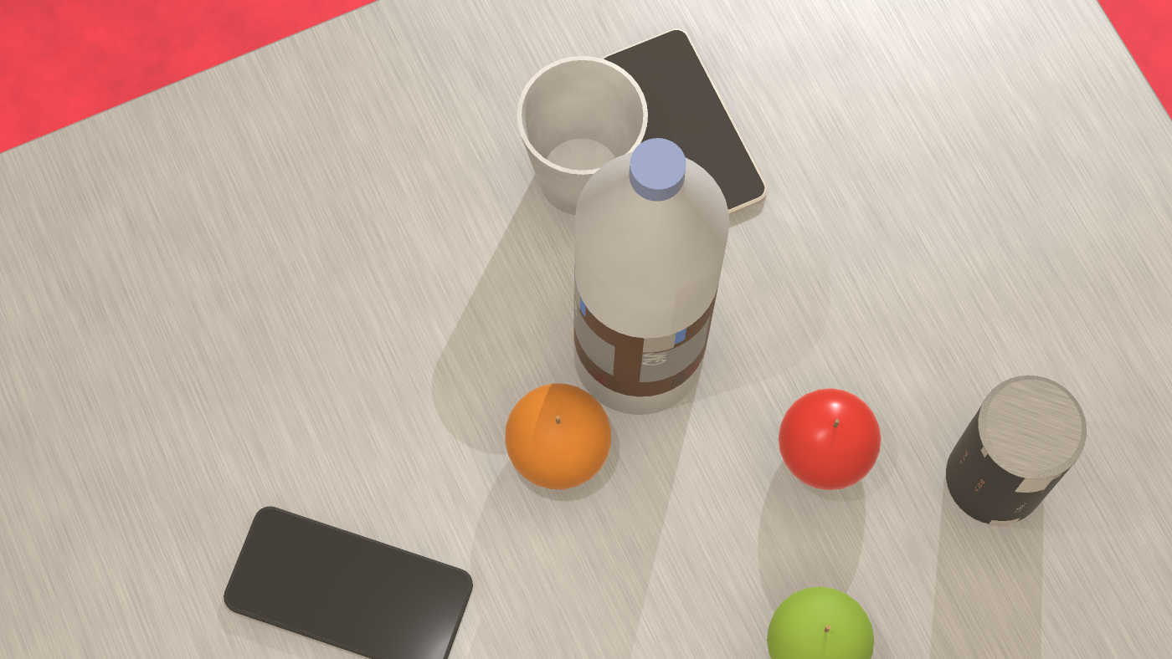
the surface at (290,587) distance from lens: 1.32m
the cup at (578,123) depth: 1.42m
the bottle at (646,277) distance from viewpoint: 1.14m
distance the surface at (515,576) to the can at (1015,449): 0.33m
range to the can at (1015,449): 1.24m
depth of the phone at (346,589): 1.32m
